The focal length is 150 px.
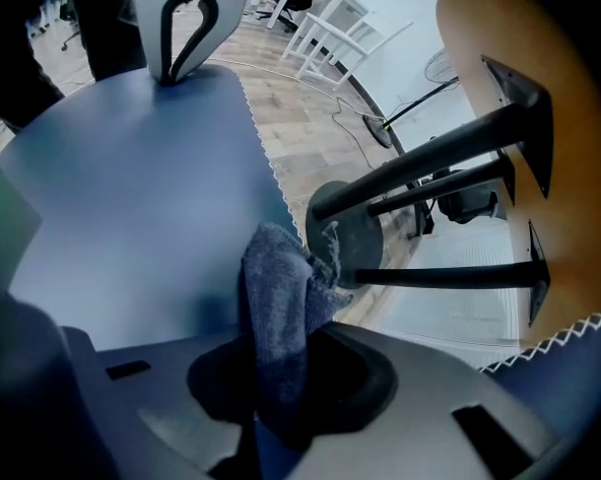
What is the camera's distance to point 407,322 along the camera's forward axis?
2.116ft

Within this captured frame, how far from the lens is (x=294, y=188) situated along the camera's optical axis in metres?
0.641

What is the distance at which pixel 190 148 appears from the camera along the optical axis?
9.4 centimetres

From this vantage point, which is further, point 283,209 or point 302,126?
point 302,126

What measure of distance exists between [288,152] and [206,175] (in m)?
0.660

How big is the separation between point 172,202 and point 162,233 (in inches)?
0.88

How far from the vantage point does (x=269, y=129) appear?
622 millimetres

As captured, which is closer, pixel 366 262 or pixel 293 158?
pixel 293 158

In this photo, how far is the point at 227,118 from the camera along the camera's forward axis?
0.370 feet

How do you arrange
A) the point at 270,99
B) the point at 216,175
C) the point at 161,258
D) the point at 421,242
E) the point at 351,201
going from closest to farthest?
the point at 161,258, the point at 216,175, the point at 351,201, the point at 270,99, the point at 421,242

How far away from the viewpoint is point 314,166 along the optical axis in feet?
2.339

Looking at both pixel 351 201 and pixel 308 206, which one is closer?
pixel 351 201

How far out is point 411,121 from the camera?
1038 millimetres

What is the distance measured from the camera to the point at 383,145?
1.139 m

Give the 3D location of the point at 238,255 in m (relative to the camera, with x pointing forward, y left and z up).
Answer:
(0.101, 0.043, -0.011)

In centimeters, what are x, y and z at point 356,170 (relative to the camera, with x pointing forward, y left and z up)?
(87.6, -35.0, 42.8)

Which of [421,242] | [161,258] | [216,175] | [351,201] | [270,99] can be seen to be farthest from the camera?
[421,242]

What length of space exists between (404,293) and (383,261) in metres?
0.258

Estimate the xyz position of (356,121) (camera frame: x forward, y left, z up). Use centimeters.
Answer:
(102.6, -46.1, 96.5)

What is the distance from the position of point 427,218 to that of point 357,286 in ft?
4.033

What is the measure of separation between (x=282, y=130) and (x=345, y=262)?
2.346 feet

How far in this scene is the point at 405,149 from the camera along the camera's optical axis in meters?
1.205

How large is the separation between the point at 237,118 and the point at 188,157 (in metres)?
0.065
